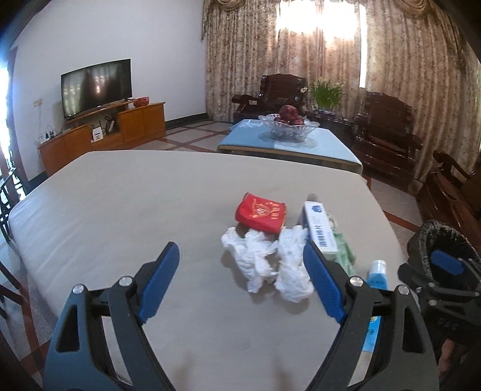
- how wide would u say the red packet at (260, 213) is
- 7.9 centimeters
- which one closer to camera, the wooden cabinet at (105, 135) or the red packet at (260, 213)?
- the red packet
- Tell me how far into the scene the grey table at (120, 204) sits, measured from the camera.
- 36.2 centimeters
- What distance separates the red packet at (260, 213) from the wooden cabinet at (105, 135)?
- 287.7 centimeters
